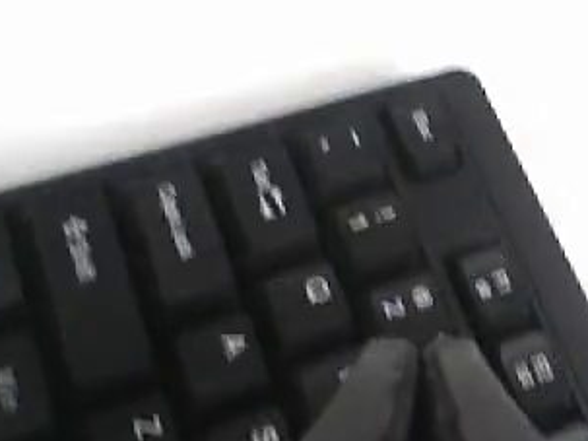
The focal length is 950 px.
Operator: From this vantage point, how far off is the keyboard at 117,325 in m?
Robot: 0.187 m
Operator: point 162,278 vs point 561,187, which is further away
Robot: point 561,187
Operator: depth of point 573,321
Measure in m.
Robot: 0.194 m
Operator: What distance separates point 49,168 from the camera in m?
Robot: 0.219 m
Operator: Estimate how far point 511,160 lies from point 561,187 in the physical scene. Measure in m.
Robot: 0.027 m
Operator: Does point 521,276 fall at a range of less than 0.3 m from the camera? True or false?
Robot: true
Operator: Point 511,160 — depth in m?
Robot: 0.210 m
